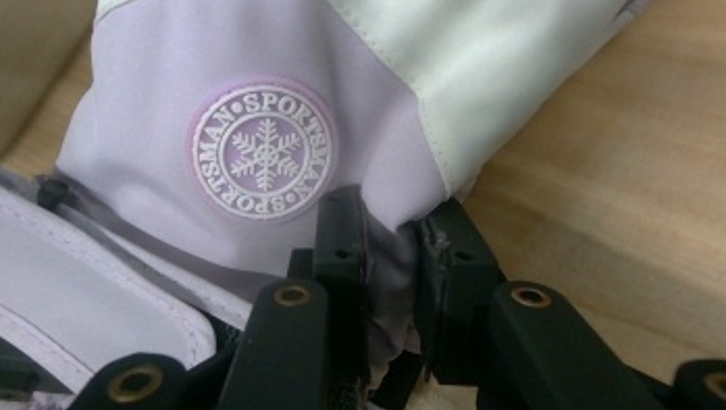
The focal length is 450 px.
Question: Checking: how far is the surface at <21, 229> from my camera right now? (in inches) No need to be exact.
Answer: 3 inches or so.

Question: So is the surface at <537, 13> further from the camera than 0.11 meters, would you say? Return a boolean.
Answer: false

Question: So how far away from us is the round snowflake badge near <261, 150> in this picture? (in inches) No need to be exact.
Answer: The round snowflake badge near <261, 150> sits about 3 inches away.

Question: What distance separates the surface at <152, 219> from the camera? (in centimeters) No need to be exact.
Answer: Looks like 9 centimeters.

